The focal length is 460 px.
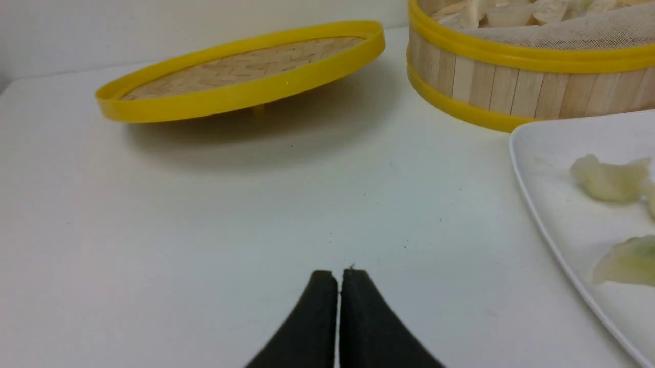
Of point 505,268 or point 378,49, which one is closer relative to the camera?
point 505,268

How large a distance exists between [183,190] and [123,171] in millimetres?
65

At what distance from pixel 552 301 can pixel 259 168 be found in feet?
0.756

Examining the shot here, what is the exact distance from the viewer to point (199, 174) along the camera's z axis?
0.378m

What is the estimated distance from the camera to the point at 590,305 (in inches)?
9.61

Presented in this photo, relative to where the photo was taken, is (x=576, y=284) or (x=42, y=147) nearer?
(x=576, y=284)

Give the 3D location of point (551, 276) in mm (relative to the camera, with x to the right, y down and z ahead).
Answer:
(133, 52, 277)

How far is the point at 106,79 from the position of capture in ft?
1.724

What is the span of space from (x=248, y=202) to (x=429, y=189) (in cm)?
13.5

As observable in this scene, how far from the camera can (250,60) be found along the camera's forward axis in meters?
0.519

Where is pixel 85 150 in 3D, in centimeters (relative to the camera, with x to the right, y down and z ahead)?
(-21.9, -3.5, 41.6)

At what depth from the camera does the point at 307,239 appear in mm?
315

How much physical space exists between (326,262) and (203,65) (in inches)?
12.94

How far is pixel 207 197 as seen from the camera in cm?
35.5

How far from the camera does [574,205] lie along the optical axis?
12.39 inches

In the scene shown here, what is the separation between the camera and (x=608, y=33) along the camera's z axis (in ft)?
1.143

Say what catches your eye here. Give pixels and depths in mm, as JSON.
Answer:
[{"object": "plate", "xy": [542, 225], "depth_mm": 285}]

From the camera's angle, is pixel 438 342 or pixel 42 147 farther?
pixel 42 147
